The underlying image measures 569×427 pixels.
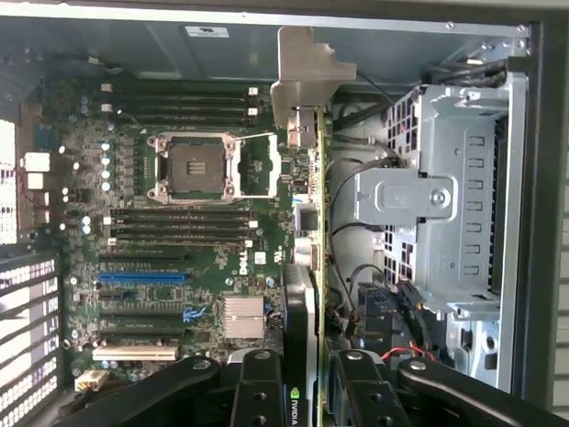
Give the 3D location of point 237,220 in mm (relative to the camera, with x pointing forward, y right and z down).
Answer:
(382, -50, 8)

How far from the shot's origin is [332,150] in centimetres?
39.9

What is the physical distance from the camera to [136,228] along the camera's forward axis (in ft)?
1.243

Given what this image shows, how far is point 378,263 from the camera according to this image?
0.409m

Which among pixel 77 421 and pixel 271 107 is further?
pixel 271 107

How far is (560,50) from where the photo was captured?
0.803 ft

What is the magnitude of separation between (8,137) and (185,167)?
16.0 cm

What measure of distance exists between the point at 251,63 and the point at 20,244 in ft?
0.915

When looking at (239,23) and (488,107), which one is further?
(488,107)

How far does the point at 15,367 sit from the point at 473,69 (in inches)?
18.21

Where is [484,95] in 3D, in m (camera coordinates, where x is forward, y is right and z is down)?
(0.255, 0.142, -0.084)

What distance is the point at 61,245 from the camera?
0.379 metres

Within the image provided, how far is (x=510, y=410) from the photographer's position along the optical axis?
7.9cm

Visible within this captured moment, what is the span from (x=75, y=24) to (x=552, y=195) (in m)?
0.352

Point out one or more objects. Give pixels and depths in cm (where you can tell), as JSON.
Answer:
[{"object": "gpu", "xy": [302, 317], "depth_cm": 12.8}, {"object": "drive cage", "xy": [451, 197], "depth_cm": 31.4}, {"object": "dull grey metal bracket", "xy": [306, 71]}, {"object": "motherboard", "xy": [176, 252], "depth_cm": 38.3}]

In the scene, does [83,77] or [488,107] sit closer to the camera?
[488,107]

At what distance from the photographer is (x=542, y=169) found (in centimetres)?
24.6

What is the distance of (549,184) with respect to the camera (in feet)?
0.809
